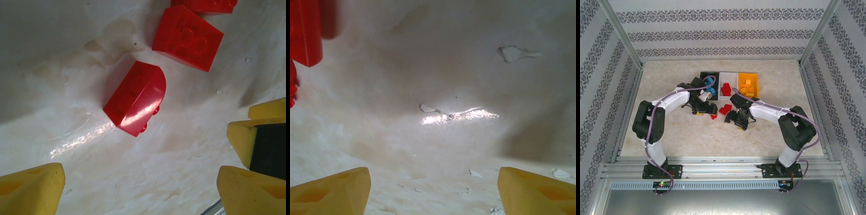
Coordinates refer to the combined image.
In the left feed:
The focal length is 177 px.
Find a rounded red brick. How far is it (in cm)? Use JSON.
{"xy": [136, 98], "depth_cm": 11.3}
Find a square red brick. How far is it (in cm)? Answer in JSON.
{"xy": [187, 38], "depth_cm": 12.7}
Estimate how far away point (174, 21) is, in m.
0.116
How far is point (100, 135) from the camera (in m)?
0.146
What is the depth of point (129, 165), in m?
0.172
